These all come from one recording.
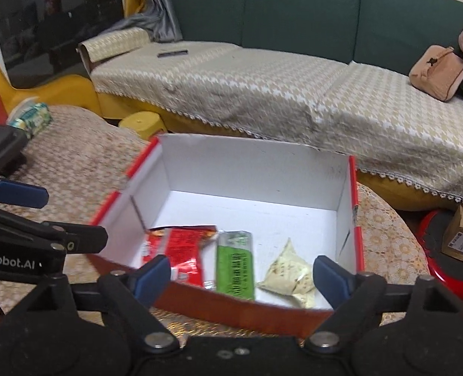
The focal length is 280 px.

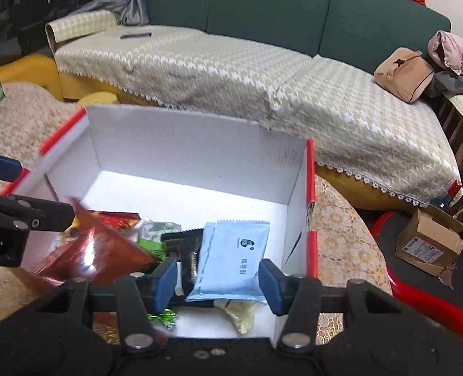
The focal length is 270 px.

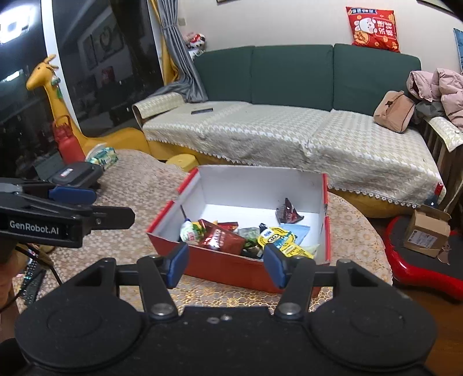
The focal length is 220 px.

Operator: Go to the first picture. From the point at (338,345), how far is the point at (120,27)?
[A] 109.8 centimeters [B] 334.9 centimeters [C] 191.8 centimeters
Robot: [C] 191.8 centimeters
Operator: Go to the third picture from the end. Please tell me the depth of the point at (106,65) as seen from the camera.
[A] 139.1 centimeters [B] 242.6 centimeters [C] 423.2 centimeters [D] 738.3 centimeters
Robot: [A] 139.1 centimeters
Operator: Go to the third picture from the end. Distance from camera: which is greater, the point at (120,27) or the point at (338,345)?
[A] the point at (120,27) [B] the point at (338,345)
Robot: [A] the point at (120,27)
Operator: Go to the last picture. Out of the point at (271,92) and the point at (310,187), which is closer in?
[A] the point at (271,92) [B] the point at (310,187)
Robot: [B] the point at (310,187)
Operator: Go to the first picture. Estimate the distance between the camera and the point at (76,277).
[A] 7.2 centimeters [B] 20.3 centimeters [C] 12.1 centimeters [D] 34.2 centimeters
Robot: [D] 34.2 centimeters
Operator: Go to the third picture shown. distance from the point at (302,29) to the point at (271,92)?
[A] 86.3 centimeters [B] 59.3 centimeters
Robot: [B] 59.3 centimeters
